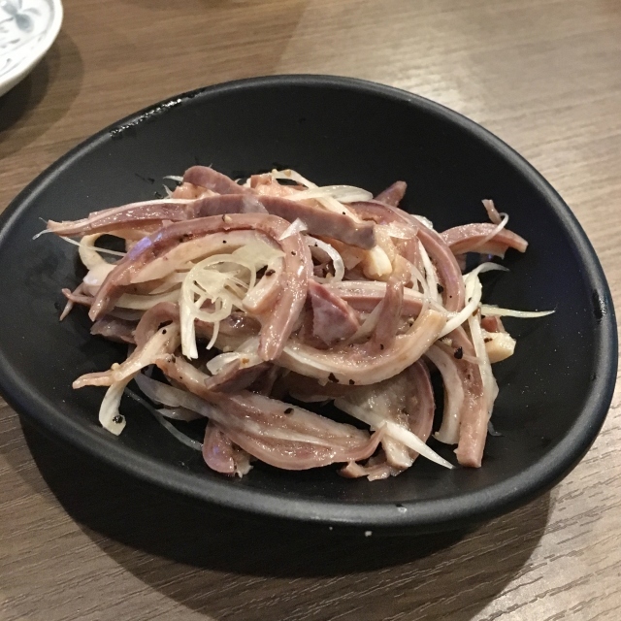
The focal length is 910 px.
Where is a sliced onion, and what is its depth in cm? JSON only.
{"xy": [392, 431], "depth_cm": 21.9}
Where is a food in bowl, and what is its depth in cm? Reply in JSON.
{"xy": [296, 321], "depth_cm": 21.5}
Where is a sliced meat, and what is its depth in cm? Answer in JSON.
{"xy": [272, 425], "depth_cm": 22.1}
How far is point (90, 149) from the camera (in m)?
0.257
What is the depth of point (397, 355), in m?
0.218
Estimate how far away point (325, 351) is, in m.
0.221
